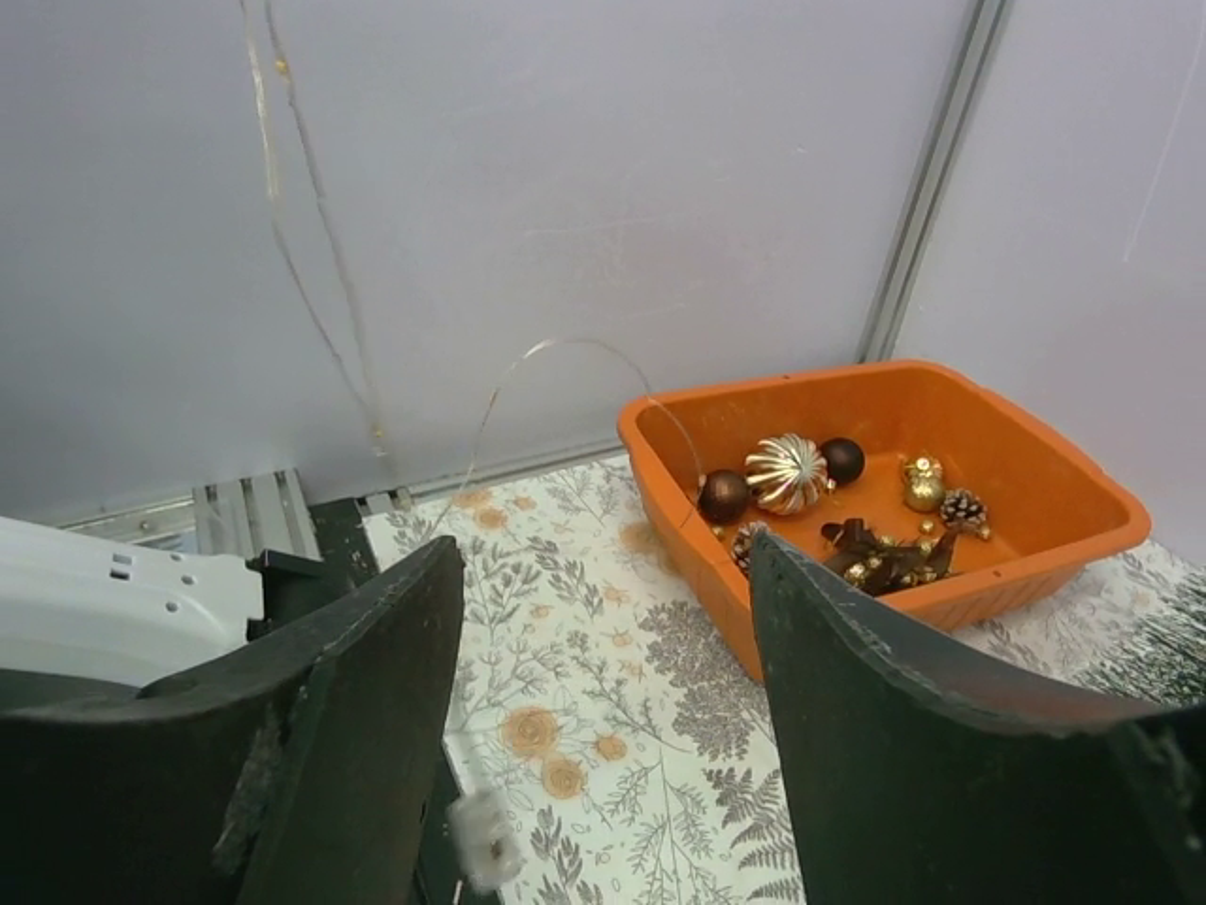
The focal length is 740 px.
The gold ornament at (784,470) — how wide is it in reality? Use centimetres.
7.4 cm
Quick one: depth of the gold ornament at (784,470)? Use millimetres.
659 mm
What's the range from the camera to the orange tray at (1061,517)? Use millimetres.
640 mm
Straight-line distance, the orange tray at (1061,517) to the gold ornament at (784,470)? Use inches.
9.6 in
